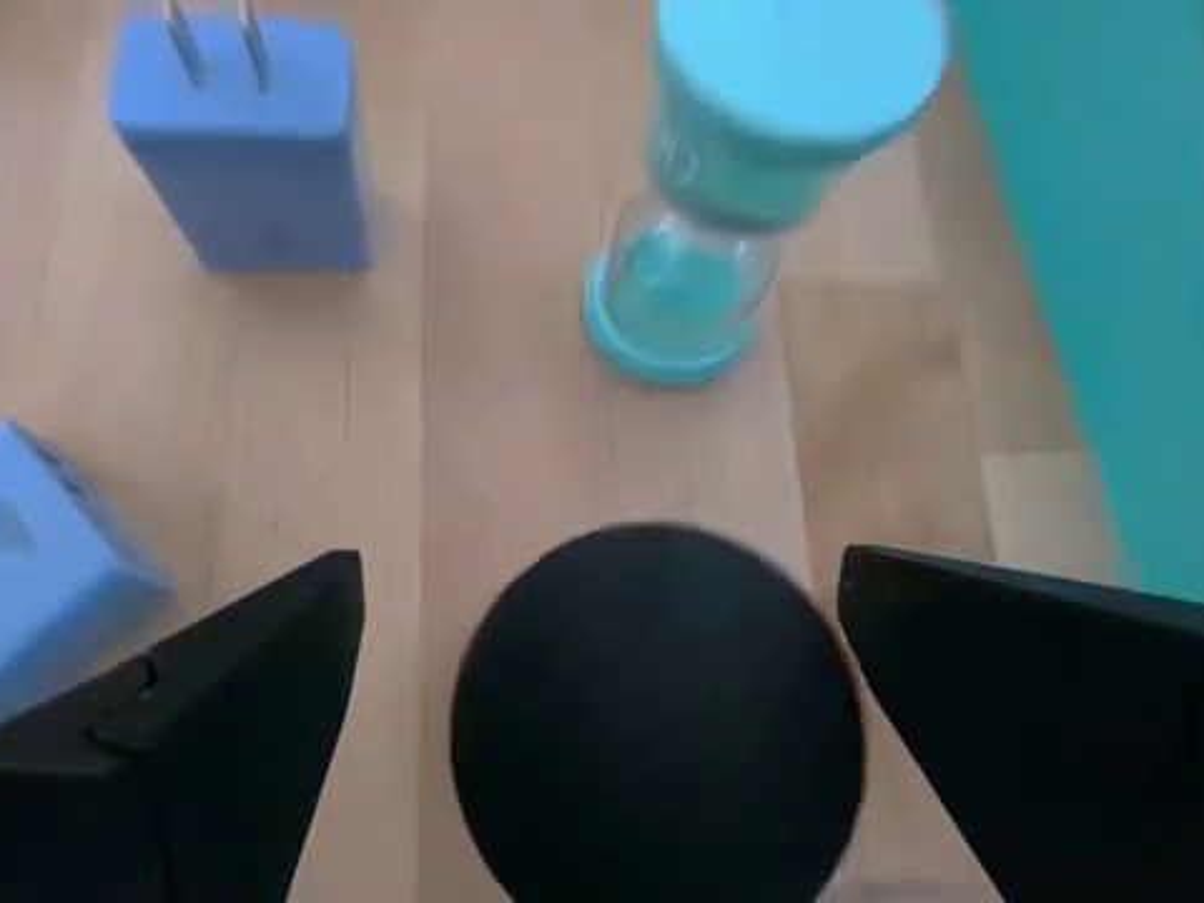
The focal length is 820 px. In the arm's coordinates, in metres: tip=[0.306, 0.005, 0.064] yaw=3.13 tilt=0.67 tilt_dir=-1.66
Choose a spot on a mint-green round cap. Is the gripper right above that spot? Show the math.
Mint-green round cap: pixel (798, 79)
Going straight down, the gripper lands at: (560, 636)
Gap right in the image ≈ 0.026 m
Gap up in the image ≈ 0.069 m
Image right, in the arm's axes = (cos(yaw), sin(yaw)) = (cos(3.13), sin(3.13)) = (-1.000, 0.012)
Image up, in the arm's axes = (-sin(yaw), cos(yaw)) = (-0.012, -1.000)
Move = gap right × image right + gap up × image up = 0.026 × (-1.000, 0.012) + 0.069 × (-0.012, -1.000) = (-0.027, -0.069) m
Goal = tip + move = (0.306, 0.005) + (-0.027, -0.069) = (0.279, -0.064) m
Distance to move = √((-0.027)² + (-0.069)²) = 0.074 m
Lined up (within 0.02 m)? 0.074 ≥ 0.02, so no
